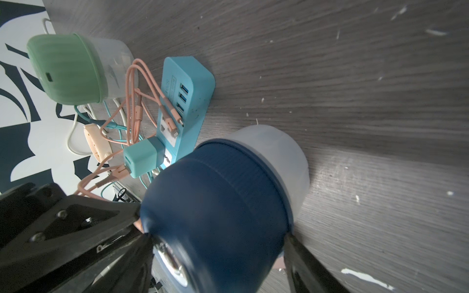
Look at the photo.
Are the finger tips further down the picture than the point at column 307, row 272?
no
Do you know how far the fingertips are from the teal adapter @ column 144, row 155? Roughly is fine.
16 cm
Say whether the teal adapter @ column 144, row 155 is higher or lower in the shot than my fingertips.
higher
